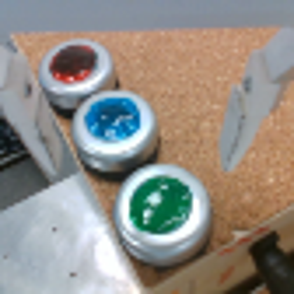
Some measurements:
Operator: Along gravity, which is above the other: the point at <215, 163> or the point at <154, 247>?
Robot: the point at <154, 247>
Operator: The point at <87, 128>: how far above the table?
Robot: 4.3 centimeters
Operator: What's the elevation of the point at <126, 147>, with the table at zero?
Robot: 3.8 centimeters
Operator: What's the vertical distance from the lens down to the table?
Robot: 26.4 centimeters
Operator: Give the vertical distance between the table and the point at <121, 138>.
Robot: 4.0 centimeters
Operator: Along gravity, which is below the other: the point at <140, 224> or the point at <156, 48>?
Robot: the point at <156, 48>
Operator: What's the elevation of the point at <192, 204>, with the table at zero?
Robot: 3.7 centimeters
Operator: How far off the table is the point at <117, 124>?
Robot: 4.3 centimeters
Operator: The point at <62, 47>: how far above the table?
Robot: 3.7 centimeters
